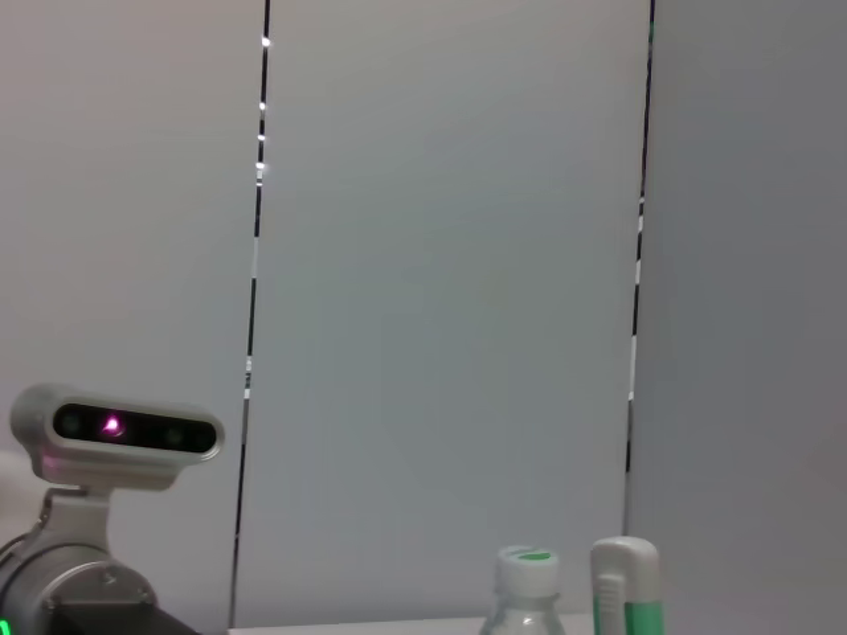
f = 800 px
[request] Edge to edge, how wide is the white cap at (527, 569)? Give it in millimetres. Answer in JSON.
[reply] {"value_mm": 29}
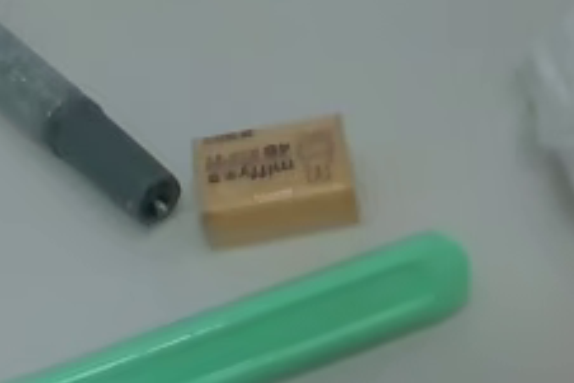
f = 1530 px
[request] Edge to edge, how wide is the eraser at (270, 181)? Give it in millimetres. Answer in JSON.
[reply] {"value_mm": 31}
